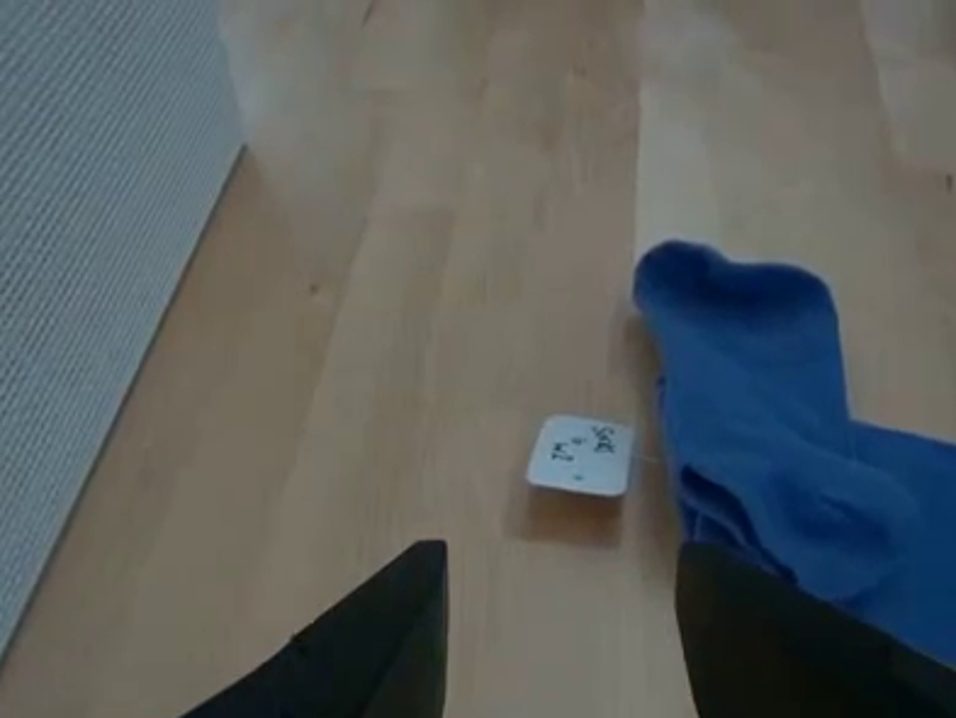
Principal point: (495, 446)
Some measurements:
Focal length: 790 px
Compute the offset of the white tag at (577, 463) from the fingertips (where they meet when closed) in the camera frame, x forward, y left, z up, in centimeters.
18.2, -2.0, 1.2
